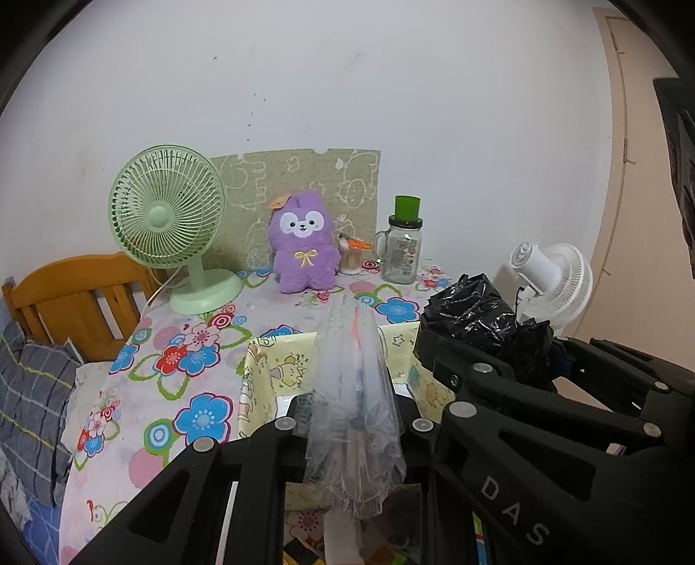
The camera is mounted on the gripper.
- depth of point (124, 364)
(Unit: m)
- 0.326 m
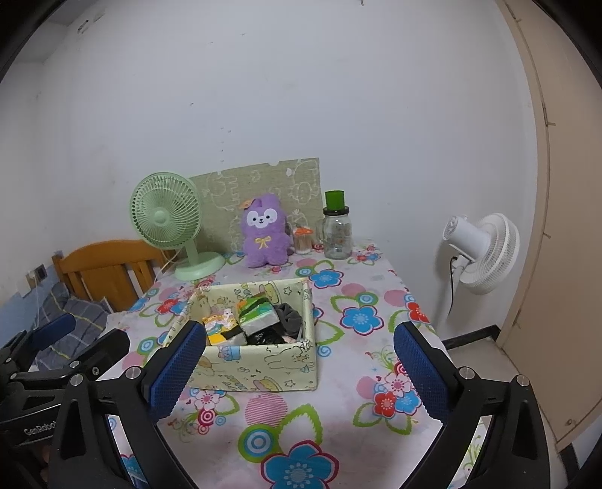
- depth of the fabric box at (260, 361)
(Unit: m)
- 0.246 m
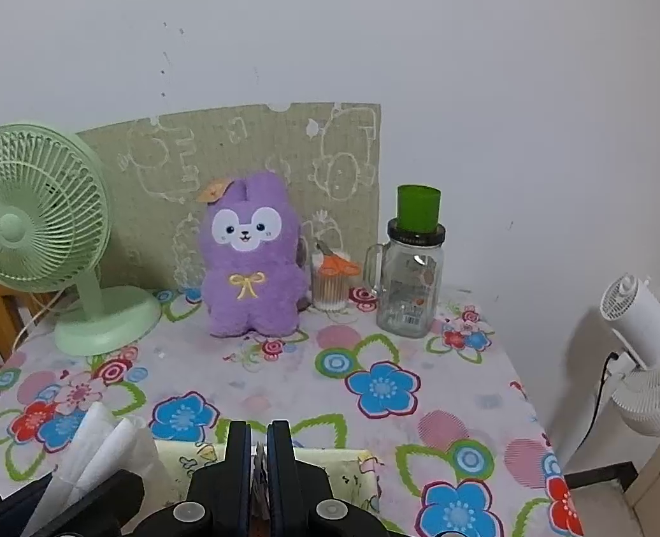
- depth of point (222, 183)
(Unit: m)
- 0.525 m
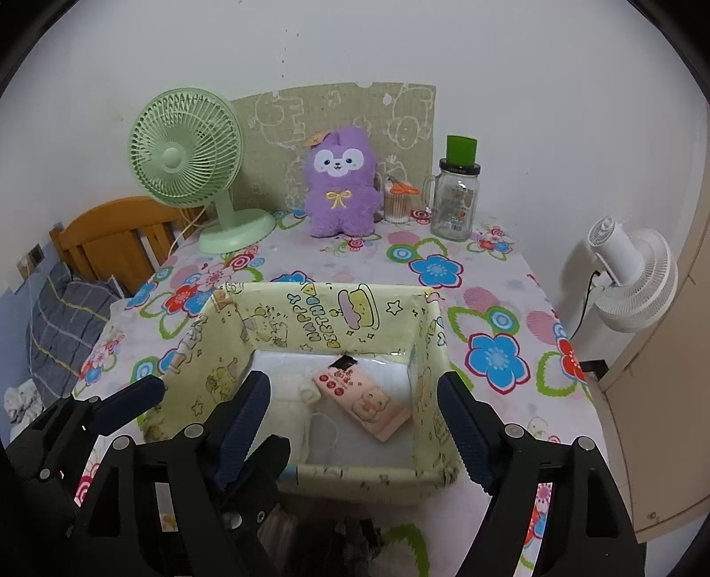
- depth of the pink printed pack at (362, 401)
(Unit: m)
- 0.227 m
